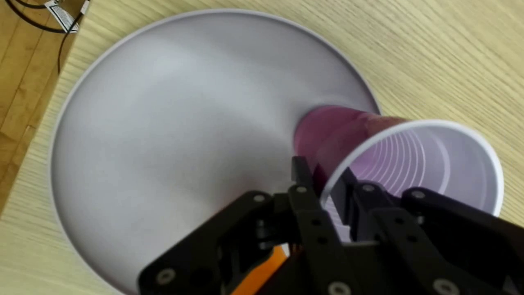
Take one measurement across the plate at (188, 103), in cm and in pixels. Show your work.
True span ~ 23.8 cm
Opposite edges: (57, 216), (318, 35)
Apparent span = sqrt((318 - 57)**2 + (216 - 35)**2) = 318 px
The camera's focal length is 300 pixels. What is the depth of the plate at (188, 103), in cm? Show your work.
Distance from the camera = focal length * true span / apparent span = 300 * 23.8 / 318 = 22.5 cm
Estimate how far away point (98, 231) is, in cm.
24.2
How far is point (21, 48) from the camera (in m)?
0.778
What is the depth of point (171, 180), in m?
0.242
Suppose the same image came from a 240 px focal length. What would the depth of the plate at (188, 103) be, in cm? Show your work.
Distance from the camera = focal length * true span / apparent span = 240 * 23.8 / 318 = 18.0 cm
